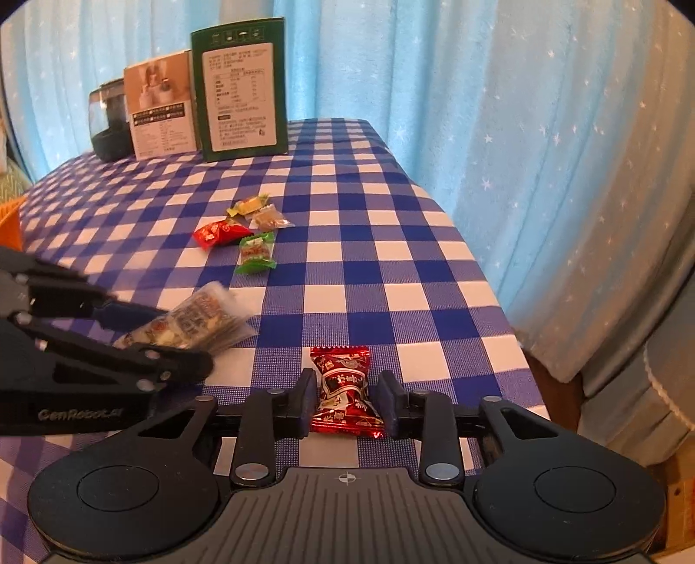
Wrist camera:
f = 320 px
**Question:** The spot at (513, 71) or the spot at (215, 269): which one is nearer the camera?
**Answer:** The spot at (215, 269) is the nearer one.

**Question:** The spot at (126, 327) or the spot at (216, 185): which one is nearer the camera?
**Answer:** The spot at (126, 327) is the nearer one.

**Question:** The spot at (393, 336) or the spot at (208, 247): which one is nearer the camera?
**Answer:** The spot at (393, 336) is the nearer one.

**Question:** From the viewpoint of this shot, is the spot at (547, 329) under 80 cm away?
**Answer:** no

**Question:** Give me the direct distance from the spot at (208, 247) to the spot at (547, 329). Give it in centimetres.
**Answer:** About 113.1 cm, straight-line.

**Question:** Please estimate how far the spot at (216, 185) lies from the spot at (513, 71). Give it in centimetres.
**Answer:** Close to 62.4 cm.

